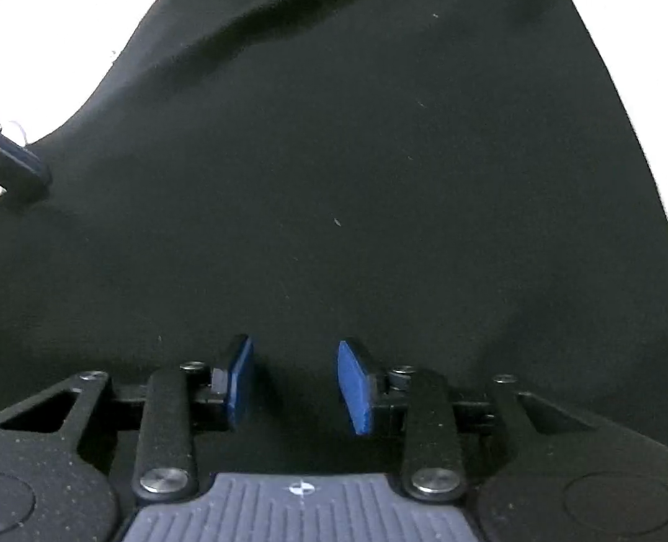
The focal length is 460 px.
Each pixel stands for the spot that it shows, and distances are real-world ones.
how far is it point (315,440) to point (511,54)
22.8 cm
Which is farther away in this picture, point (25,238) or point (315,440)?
point (25,238)
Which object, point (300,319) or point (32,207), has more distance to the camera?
point (32,207)
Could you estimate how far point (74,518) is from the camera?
4.5 cm
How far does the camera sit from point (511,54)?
23.2 cm
